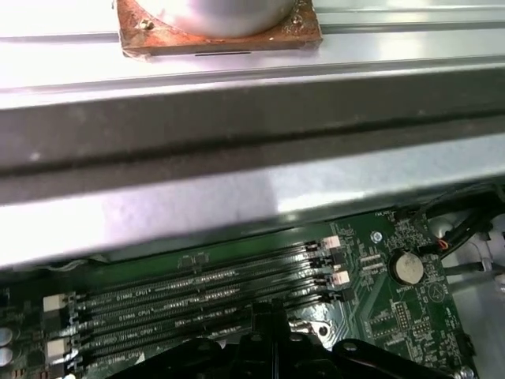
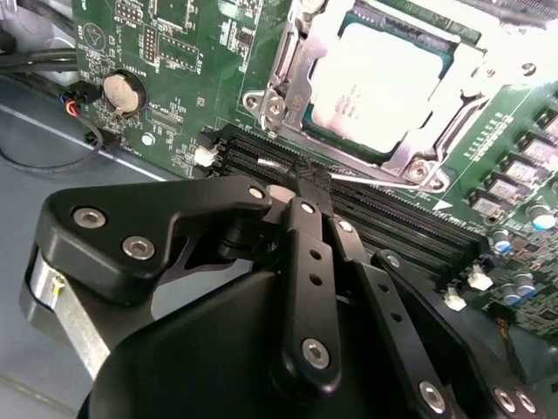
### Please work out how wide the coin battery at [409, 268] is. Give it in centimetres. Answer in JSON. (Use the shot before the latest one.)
{"estimate_cm": 2.4}

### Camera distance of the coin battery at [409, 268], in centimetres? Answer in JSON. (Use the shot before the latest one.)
{"estimate_cm": 19.9}

